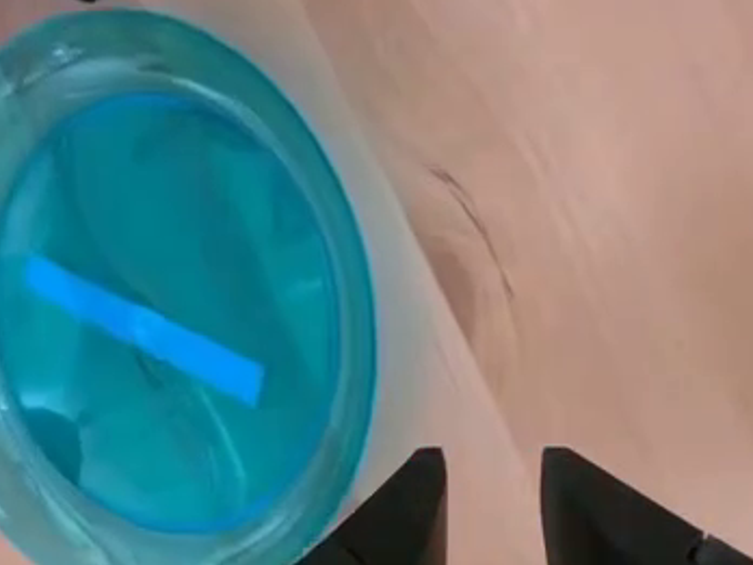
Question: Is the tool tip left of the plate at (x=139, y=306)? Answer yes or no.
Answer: No.

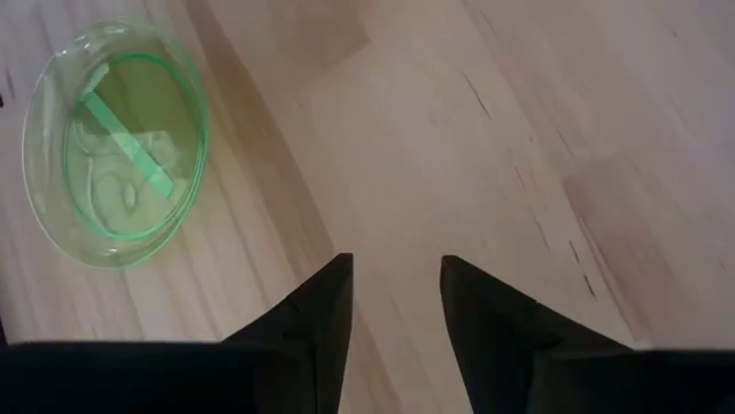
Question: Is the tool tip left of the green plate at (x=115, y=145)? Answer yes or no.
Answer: No.

